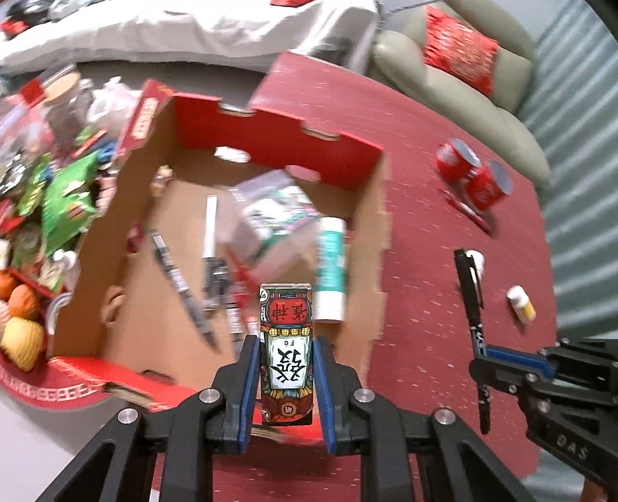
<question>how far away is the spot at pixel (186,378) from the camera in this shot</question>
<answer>21.6 centimeters</answer>
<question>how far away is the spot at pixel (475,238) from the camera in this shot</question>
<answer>40.0 centimeters</answer>
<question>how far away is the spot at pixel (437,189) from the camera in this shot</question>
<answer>41.0 centimeters</answer>
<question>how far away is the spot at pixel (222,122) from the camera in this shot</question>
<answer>26.6 centimeters</answer>
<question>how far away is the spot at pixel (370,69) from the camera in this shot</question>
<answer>82.8 centimeters</answer>
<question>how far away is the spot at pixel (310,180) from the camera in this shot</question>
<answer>33.6 centimeters</answer>
